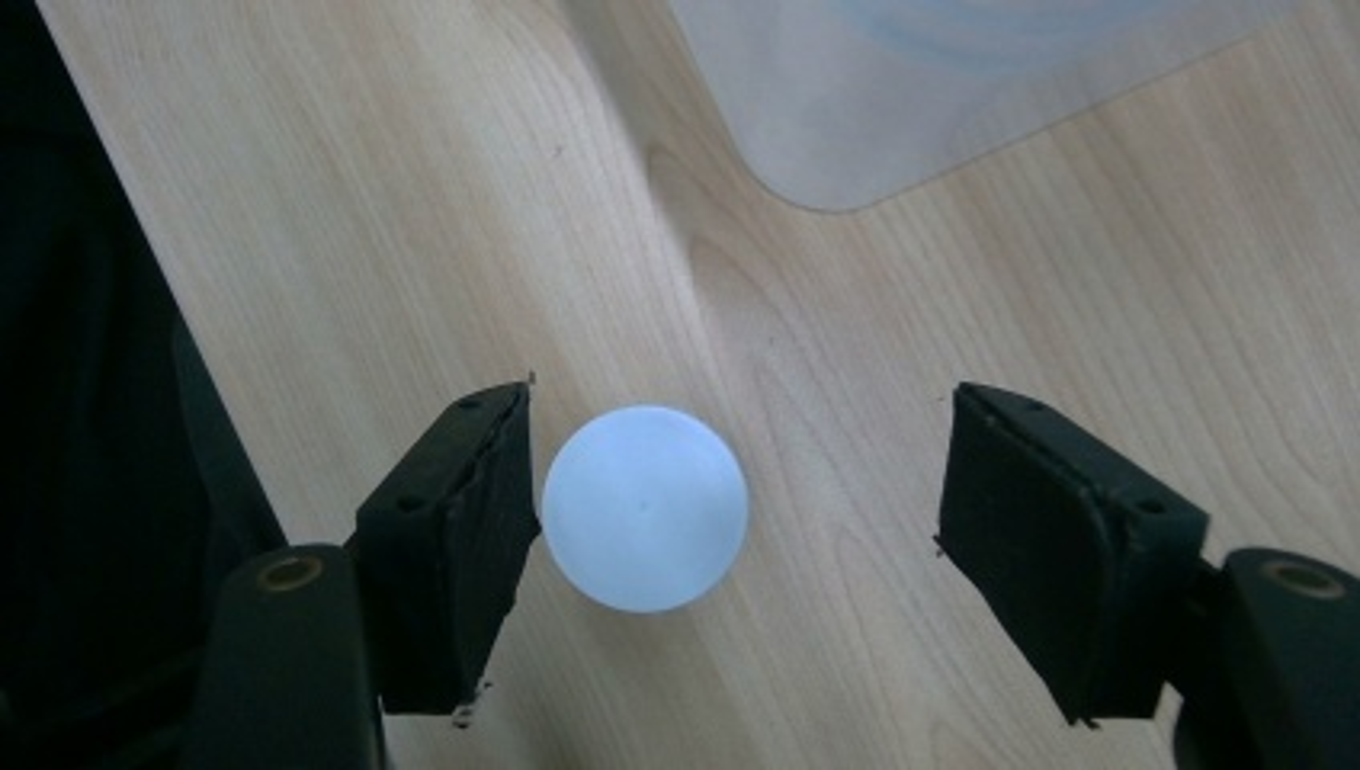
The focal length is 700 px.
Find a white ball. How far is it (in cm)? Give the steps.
Position in the image: (643, 492)
Edge pixels: (644, 409), (644, 611)
Span in the image = 611 - 409 = 202 px
True span ~ 4.0 cm
Depth = focal length * true span / span in the image = 700 * 4.0 / 202 = 13.9 cm
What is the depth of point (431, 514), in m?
0.068
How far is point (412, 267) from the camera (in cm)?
18.8
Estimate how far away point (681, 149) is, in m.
0.194
